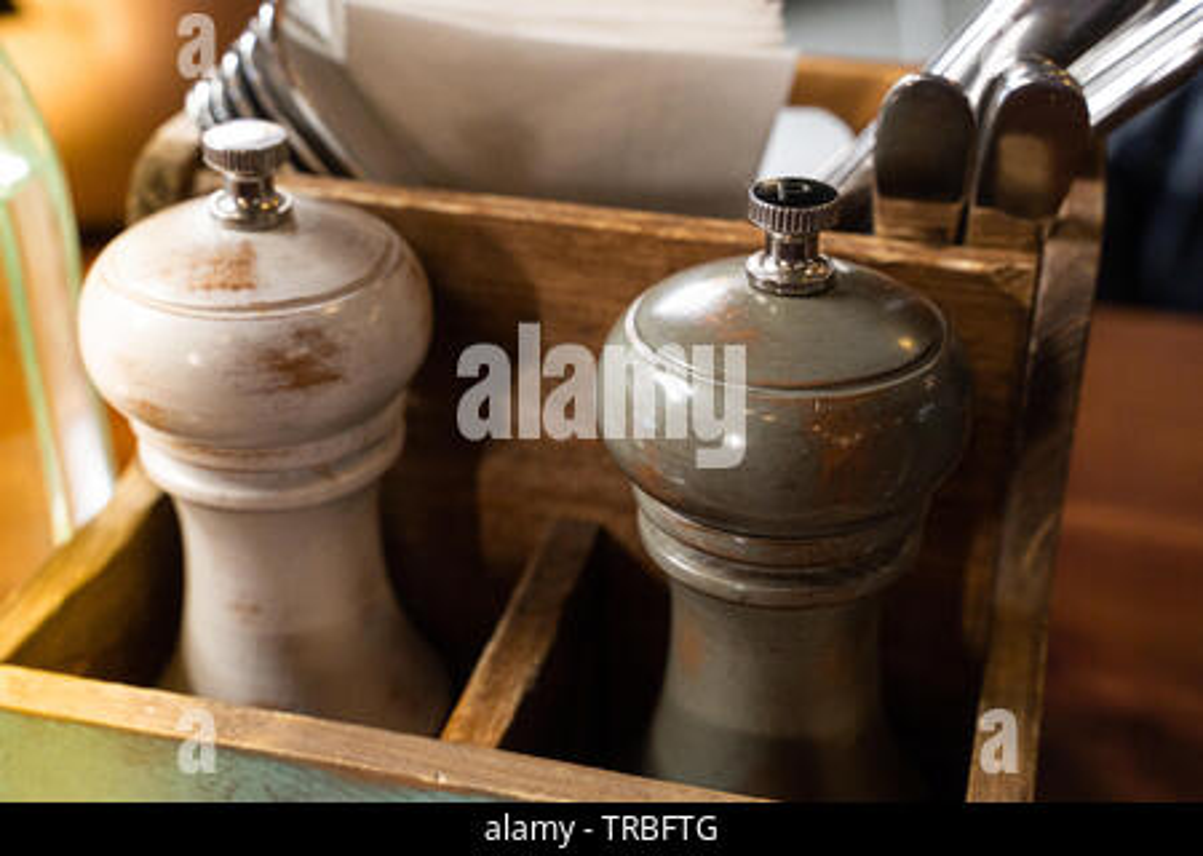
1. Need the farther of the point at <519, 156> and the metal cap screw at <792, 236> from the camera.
the point at <519, 156>
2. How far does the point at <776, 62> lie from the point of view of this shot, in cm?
44.9 cm
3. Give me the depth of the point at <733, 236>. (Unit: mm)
416 mm
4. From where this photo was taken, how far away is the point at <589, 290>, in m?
0.429 m
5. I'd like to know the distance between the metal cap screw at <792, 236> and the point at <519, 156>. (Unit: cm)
10.8 cm
